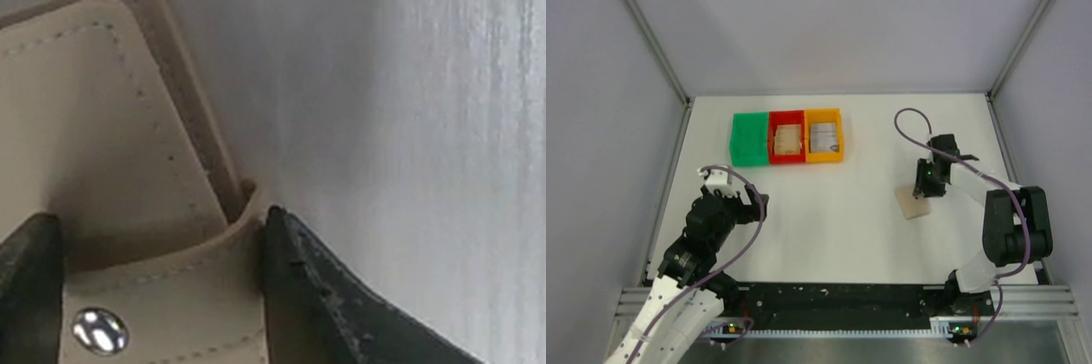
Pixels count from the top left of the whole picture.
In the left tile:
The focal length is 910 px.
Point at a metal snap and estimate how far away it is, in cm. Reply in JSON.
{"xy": [100, 332], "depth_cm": 15.5}
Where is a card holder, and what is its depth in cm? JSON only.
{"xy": [5, 153], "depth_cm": 14.9}
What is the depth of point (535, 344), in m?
0.166
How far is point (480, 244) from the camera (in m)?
0.158
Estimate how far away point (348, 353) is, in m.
0.089
